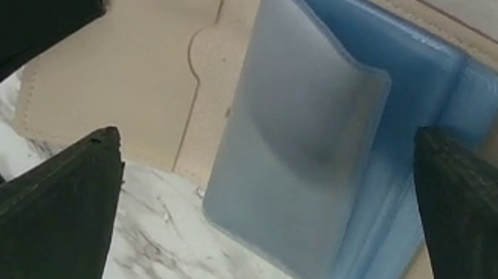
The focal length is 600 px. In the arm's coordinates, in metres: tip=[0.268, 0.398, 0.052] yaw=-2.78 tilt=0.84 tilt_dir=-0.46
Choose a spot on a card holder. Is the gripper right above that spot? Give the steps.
Card holder: at (384, 64)
Where the gripper would land: (299, 122)
Offset right in the image ~ 0.022 m
Offset up in the image ~ 0.018 m
Image right, in the arm's axes = (cos(yaw), sin(yaw)) = (cos(-2.78), sin(-2.78)) = (-0.935, -0.354)
Image up, in the arm's axes = (-sin(yaw), cos(yaw)) = (0.354, -0.935)
Move = offset right * image right + offset up * image up = 0.022 * (-0.935, -0.354) + 0.018 * (0.354, -0.935) = (-0.014, -0.025) m
Target = tip + move = (0.268, 0.398) + (-0.014, -0.025) = (0.254, 0.373) m
Length of the move = sqrt((-0.014)**2 + (-0.025)**2) = 0.029 m
Lined up (within 0.02 m)? 0.029 >= 0.02, so no
